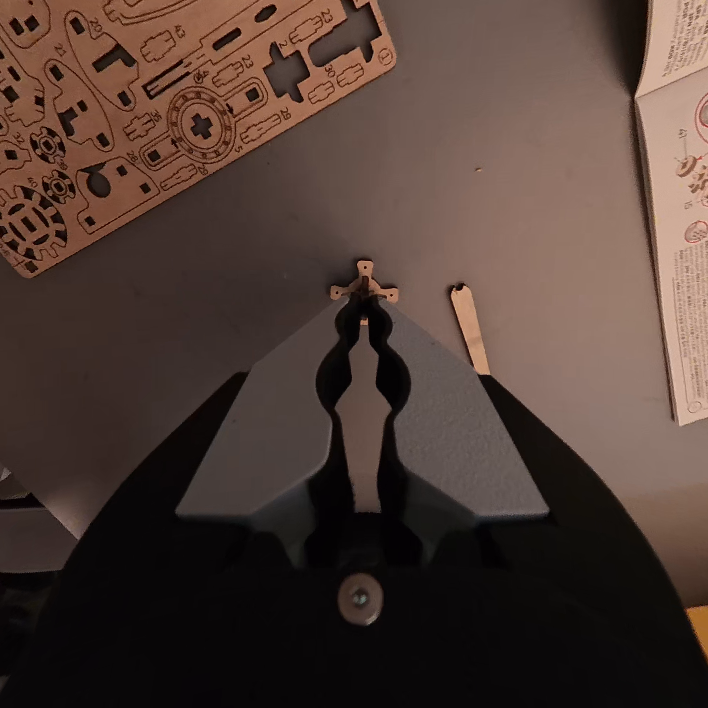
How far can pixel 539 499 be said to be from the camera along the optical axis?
0.067 m

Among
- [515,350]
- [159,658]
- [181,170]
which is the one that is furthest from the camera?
[515,350]

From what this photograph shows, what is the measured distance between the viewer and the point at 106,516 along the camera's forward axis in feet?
0.221

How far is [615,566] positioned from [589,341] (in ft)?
0.457

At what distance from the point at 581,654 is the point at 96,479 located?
0.255 metres

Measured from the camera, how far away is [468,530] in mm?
64

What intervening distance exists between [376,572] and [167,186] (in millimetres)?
157

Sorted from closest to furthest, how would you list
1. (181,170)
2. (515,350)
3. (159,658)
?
(159,658)
(181,170)
(515,350)

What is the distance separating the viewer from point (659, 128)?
0.129 m

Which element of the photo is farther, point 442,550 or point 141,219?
point 141,219

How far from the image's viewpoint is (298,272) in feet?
0.544

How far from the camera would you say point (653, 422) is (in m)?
0.191

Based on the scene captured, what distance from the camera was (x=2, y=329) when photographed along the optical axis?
0.615 feet

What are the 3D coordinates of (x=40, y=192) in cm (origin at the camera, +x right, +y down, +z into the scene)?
(-12.5, -6.6, 15.5)

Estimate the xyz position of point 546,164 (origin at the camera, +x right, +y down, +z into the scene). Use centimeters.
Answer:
(7.4, -7.3, 14.0)

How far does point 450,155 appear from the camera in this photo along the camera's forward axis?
140 mm

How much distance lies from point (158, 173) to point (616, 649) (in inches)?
7.20

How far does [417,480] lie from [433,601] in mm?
21

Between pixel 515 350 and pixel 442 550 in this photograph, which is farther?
pixel 515 350

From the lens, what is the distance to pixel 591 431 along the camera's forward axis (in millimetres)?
195

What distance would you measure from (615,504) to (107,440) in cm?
23.4

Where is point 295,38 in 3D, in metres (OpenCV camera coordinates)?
(-0.020, -0.108, 0.125)
